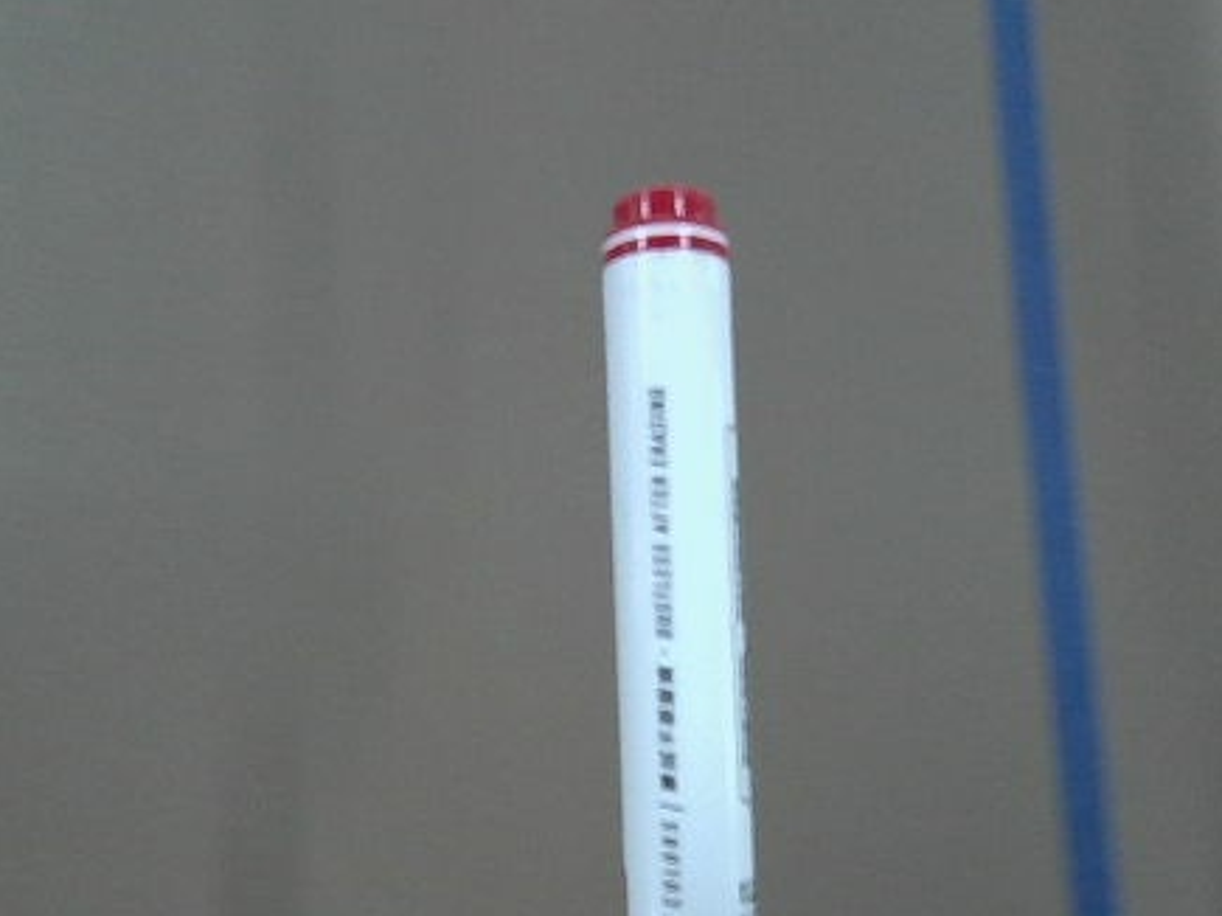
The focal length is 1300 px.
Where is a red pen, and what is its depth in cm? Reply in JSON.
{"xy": [684, 703], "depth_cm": 13.8}
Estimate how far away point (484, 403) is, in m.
0.313
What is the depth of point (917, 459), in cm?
30.2
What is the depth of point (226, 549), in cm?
31.1
